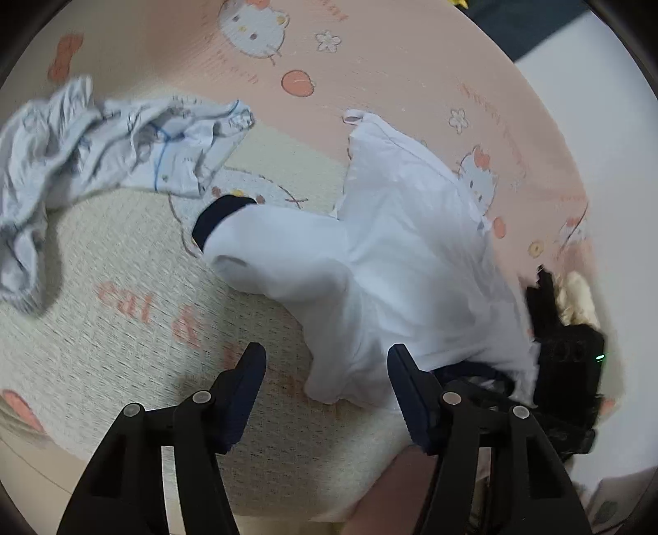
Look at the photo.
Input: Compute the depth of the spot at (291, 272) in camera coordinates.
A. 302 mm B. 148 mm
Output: B
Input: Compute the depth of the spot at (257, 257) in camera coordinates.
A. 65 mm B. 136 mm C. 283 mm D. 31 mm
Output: B
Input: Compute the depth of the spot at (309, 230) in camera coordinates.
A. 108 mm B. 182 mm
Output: B
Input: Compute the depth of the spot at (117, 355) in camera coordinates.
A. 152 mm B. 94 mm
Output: B
